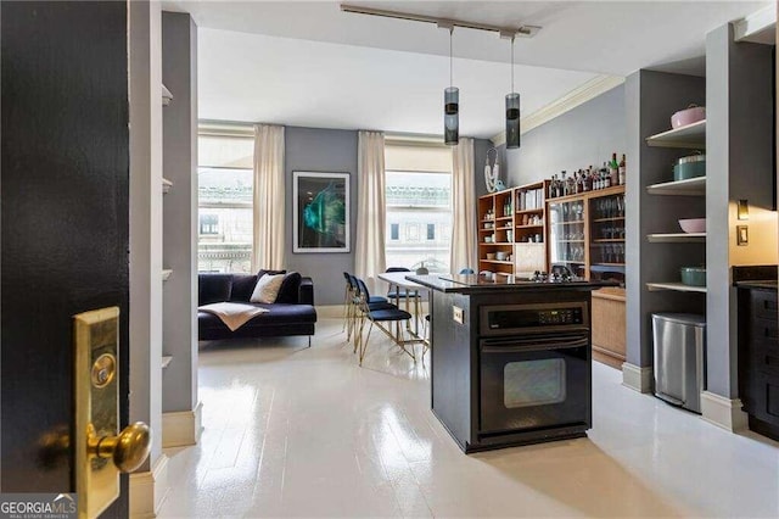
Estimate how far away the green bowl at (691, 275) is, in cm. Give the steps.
Endpoints: (680, 276), (706, 276)
Actual span ~ 18.5 cm
Span in the image = 706 - 680 = 26 px
Focal length ~ 410 px
Distance from the camera = focal length * actual span / span in the image = 410 * 18.5 / 26 = 291.7 cm
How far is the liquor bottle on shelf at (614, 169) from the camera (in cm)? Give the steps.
Endpoints: (613, 152), (614, 186)
Actual span ~ 31.5 cm
Span in the image = sqrt((614 - 613)**2 + (186 - 152)**2) = 34 px
Distance from the camera = focal length * actual span / span in the image = 410 * 31.5 / 34 = 379.9 cm
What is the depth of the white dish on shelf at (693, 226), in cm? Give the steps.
Endpoints: (679, 226), (705, 225)
Actual span ~ 19.2 cm
Span in the image = sqrt((705 - 679)**2 + (226 - 225)**2) = 26 px
Distance from the camera = focal length * actual span / span in the image = 410 * 19.2 / 26 = 302.8 cm
